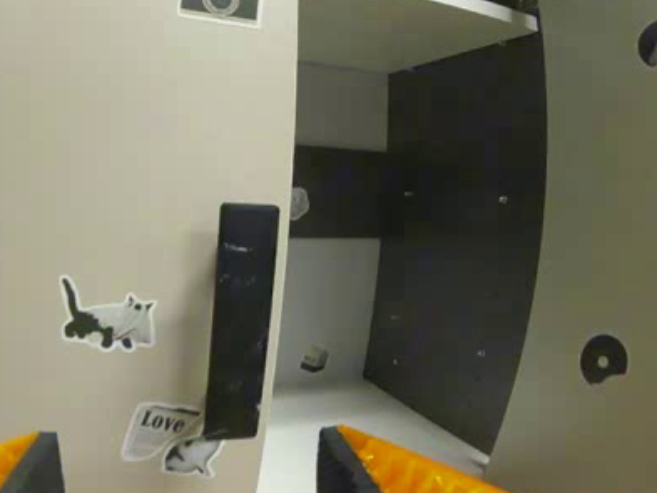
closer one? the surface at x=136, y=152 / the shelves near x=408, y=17 the surface at x=136, y=152
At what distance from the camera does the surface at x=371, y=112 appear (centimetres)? 66.8 centimetres
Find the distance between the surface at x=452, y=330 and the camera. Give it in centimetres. 57.1 centimetres
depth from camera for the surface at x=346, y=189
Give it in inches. 26.6 inches
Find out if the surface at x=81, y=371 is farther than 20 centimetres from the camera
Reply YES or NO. YES
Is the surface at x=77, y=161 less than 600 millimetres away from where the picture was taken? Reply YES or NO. YES
